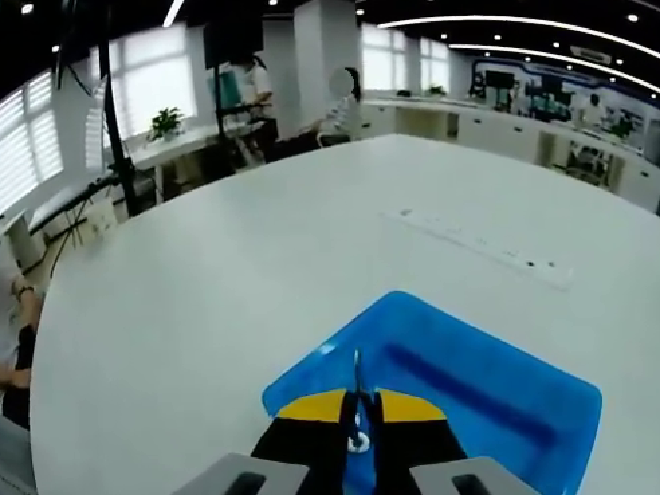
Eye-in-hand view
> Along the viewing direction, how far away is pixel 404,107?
2.77 m
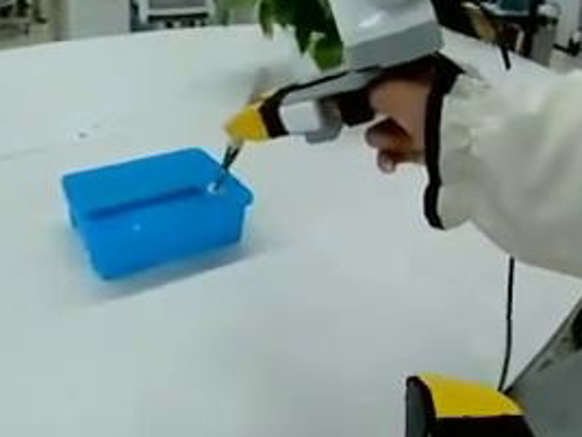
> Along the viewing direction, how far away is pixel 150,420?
0.29 m
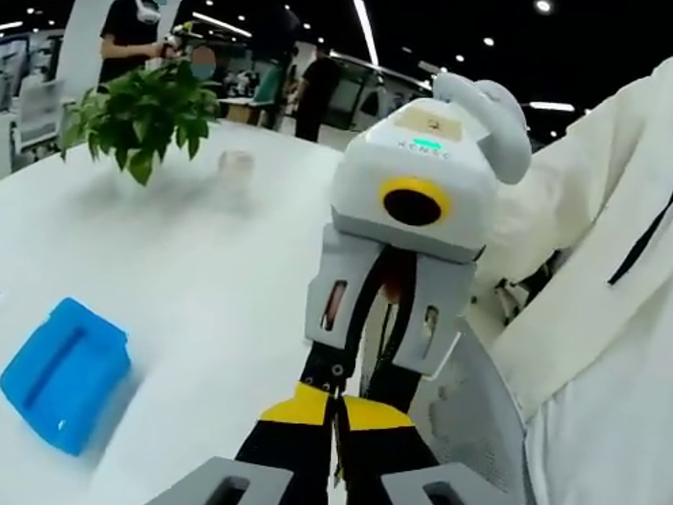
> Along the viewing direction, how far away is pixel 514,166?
0.09 m
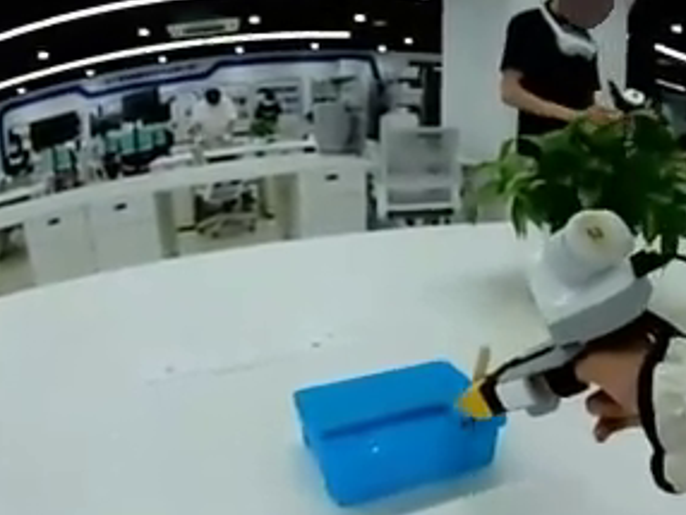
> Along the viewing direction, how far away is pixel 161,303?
0.87 m
